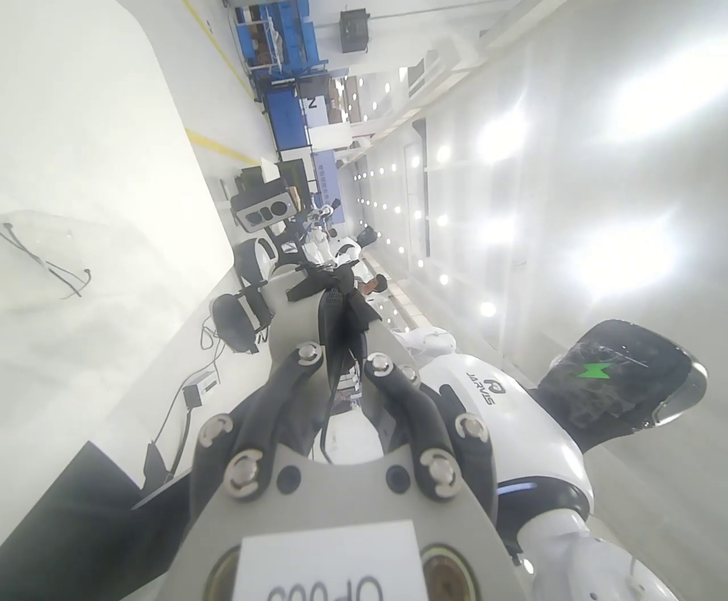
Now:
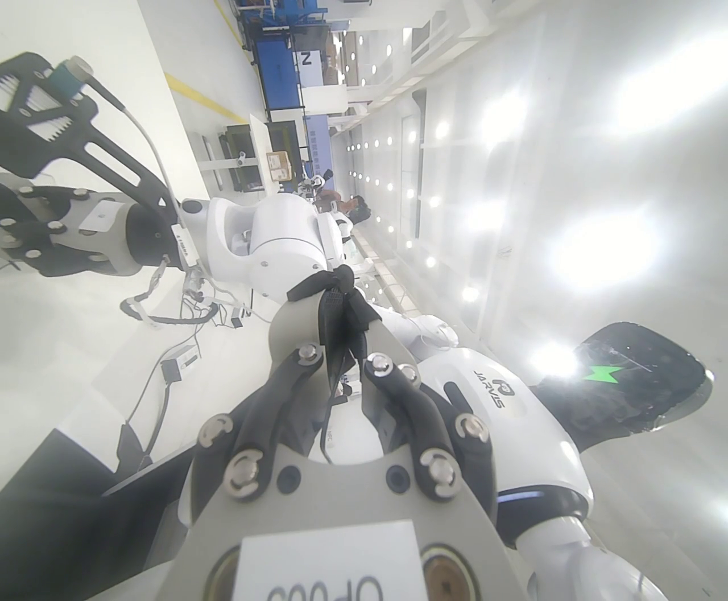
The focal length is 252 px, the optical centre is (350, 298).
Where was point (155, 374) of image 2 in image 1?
[178, 400]
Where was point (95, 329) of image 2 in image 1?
[130, 344]
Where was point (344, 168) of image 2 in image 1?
[352, 196]
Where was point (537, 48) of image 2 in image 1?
[528, 72]
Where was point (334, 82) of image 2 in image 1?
[338, 120]
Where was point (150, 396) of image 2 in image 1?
[173, 421]
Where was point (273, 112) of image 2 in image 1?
[283, 153]
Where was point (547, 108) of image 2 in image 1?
[544, 124]
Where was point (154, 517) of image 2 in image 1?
[175, 530]
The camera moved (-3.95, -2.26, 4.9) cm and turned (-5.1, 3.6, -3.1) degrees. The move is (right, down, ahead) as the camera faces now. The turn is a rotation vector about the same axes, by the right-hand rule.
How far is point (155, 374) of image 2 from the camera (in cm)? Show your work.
Match in image 1: (178, 400)
Lens distortion: small
With the camera's turn undone = (178, 400) rotated by (5.1, -3.6, 3.1) degrees = (155, 369)
Parallax in y = 369 - 374 = -5 px, too small to triangulate
Depth ≈ 131.7 cm
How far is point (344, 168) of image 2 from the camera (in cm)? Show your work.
Match in image 1: (352, 196)
Lens distortion: small
With the camera's turn undone = (352, 196) rotated by (5.1, -3.6, 3.1) degrees = (342, 169)
Parallax in x = 342 - 344 = -2 px, too small to triangulate
Depth ≈ 687.4 cm
